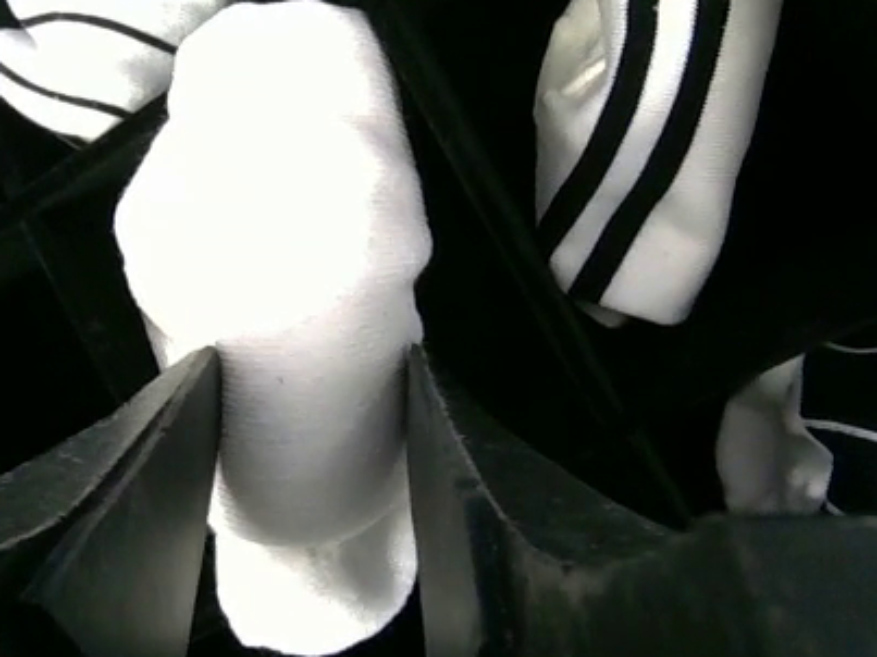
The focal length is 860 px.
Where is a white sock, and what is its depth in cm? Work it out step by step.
Position in the image: (273, 238)
Endpoints: (218, 17), (376, 632)
Apparent size = √((376 − 218)² + (632 − 17)²) = 635 px
Physical size ≈ 10.9 cm
Depth = focal length × physical size / apparent size = 860 × 10.9 / 635 = 14.8 cm
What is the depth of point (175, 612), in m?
0.112
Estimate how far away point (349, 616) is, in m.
0.148
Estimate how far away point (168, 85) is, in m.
0.162
